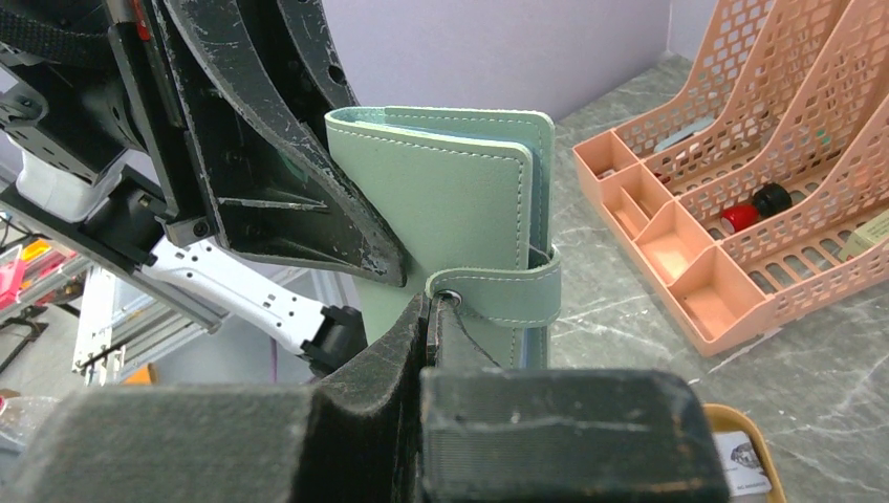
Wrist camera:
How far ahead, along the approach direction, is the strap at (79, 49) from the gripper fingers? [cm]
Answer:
9.7
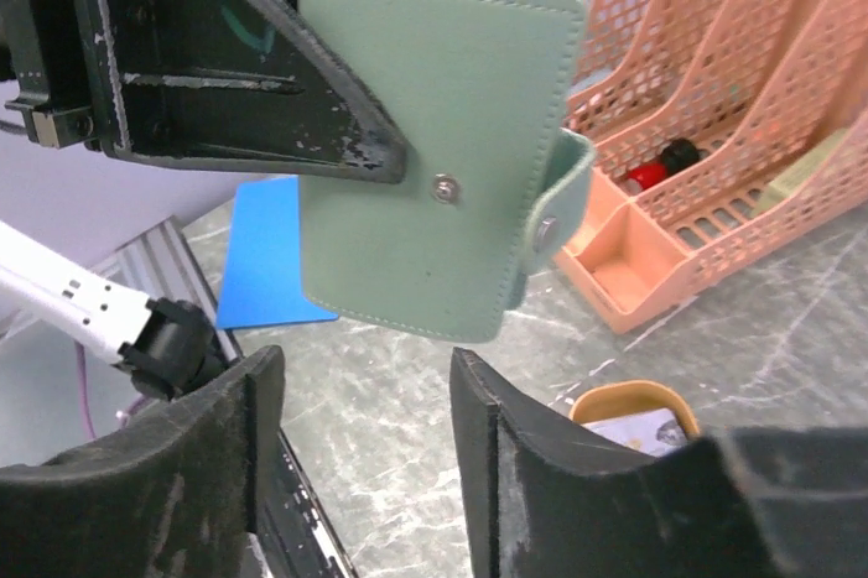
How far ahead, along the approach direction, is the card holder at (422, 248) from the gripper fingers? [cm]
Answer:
3.7
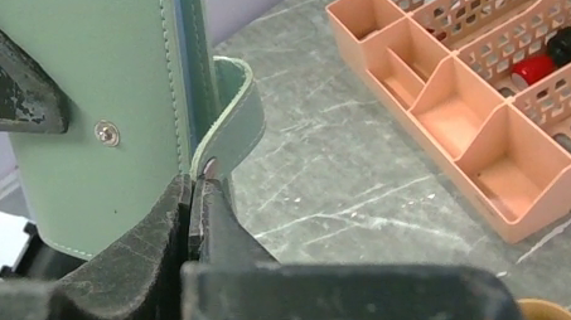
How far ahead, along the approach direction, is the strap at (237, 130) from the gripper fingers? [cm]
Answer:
1.7
